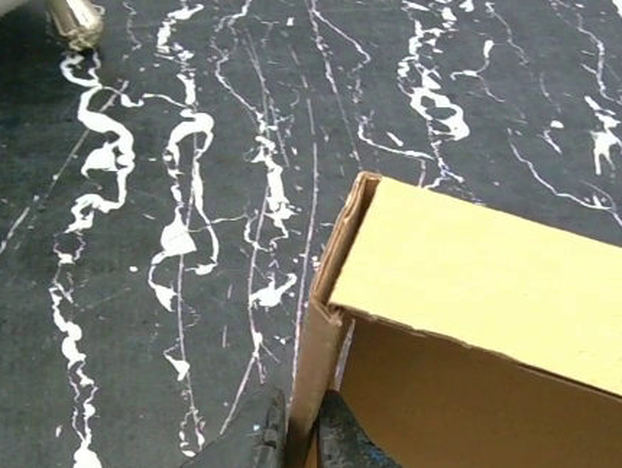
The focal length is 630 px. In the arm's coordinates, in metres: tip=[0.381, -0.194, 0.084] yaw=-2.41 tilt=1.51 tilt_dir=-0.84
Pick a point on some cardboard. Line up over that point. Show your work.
Cardboard: pixel (579, 378)
Spot straight below the gripper: (300, 404)
Error right in the picture ≈ 0.035 m
Error up in the picture ≈ -0.029 m, ignoring height (the point only appears above the landing spot because of the viewpoint)
Picture right, in the arm's axes = (cos(yaw), sin(yaw)) = (cos(-2.41), sin(-2.41)) = (-0.744, -0.668)
Picture up, in the arm's axes = (-sin(yaw), cos(yaw)) = (0.668, -0.744)
Move = error right × picture right + error up × picture up = 0.035 × (-0.744, -0.668) + (-0.029) × (0.668, -0.744) = (-0.045, -0.002) m
Goal = tip + move = (0.381, -0.194) + (-0.045, -0.002) = (0.336, -0.196) m
Distance to move = √((-0.045)² + (-0.002)²) = 0.045 m
Lined up to begin with (within 0.02 m)? 0.045 ≥ 0.02, so no
